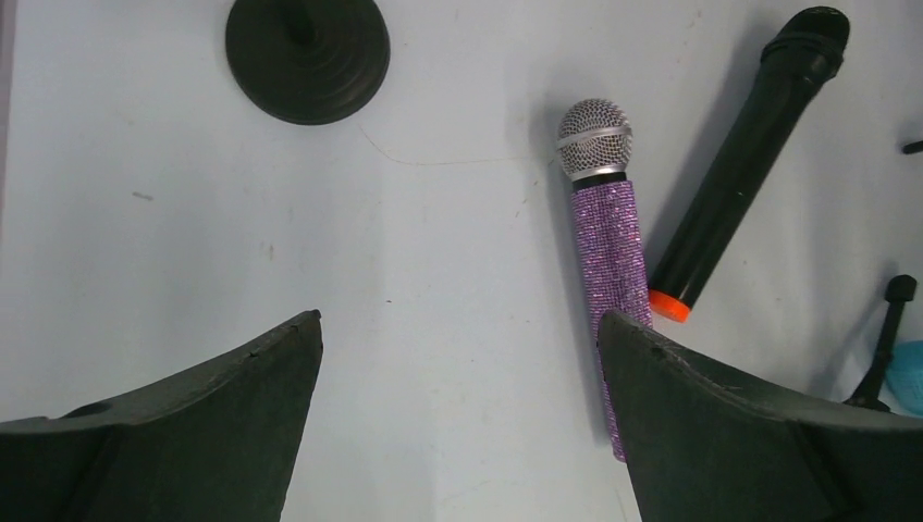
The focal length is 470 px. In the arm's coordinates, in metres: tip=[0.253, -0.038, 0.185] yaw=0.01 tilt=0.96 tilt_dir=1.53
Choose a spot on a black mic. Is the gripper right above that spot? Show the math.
Black mic: at (751, 163)
Where the gripper would land: (443, 311)
Error right in the image ≈ 0.208 m
Error up in the image ≈ 0.100 m
Image right, in the arm's axes = (cos(yaw), sin(yaw)) = (cos(0.01), sin(0.01)) = (1.000, 0.010)
Image up, in the arm's axes = (-sin(yaw), cos(yaw)) = (-0.010, 1.000)
Move = error right * image right + error up * image up = 0.208 * (1.000, 0.010) + 0.100 * (-0.010, 1.000) = (0.207, 0.102) m
Target = tip + move = (0.253, -0.038) + (0.207, 0.102) = (0.460, 0.064) m
Length of the move = sqrt(0.207^2 + 0.102^2) = 0.231 m
Lined up (within 0.02 m)? 0.231 >= 0.02, so no
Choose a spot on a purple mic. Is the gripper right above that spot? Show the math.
Purple mic: at (610, 261)
Where the gripper would land: (443, 311)
Error right in the image ≈ 0.106 m
Error up in the image ≈ 0.033 m
Image right, in the arm's axes = (cos(yaw), sin(yaw)) = (cos(0.01), sin(0.01)) = (1.000, 0.010)
Image up, in the arm's axes = (-sin(yaw), cos(yaw)) = (-0.010, 1.000)
Move = error right * image right + error up * image up = 0.106 * (1.000, 0.010) + 0.033 * (-0.010, 1.000) = (0.106, 0.034) m
Target = tip + move = (0.253, -0.038) + (0.106, 0.034) = (0.359, -0.004) m
Length of the move = sqrt(0.106^2 + 0.034^2) = 0.111 m
Lined up (within 0.02 m)? 0.111 >= 0.02, so no
